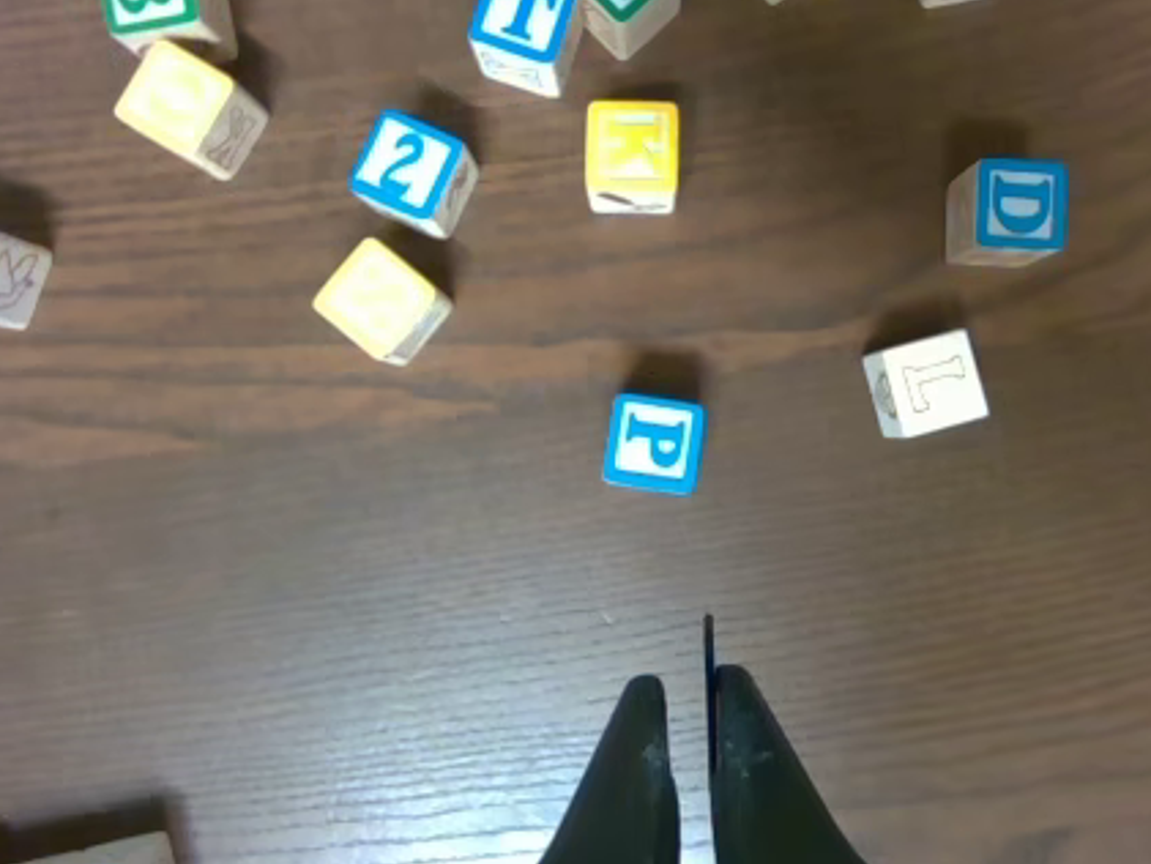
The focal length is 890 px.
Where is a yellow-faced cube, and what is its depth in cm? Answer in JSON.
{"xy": [635, 127], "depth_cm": 29.5}
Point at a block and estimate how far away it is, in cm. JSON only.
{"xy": [187, 108], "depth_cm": 28.9}
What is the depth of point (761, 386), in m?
0.326
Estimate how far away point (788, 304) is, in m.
0.327
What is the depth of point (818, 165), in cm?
32.9
